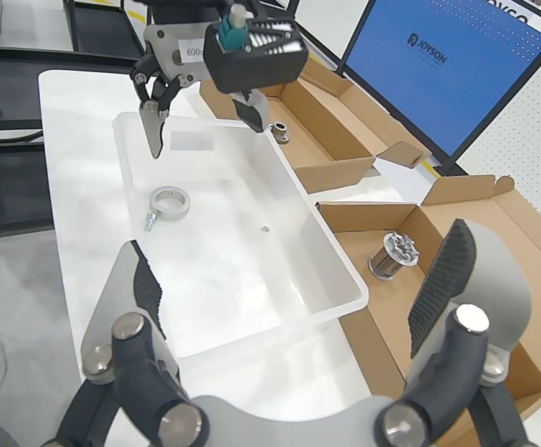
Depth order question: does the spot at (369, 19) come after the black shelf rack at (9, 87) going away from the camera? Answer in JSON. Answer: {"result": true}
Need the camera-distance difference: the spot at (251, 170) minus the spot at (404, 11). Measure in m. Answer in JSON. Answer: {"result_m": -1.57}
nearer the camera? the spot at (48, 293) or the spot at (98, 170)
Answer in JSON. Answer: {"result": "spot at (98, 170)"}
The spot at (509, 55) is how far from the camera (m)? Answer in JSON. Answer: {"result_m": 1.57}
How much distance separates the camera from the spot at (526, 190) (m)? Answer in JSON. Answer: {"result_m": 1.64}
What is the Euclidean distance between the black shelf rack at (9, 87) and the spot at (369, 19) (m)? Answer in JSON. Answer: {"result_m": 2.51}
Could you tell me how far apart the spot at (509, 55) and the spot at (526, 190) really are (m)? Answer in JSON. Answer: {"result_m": 0.83}
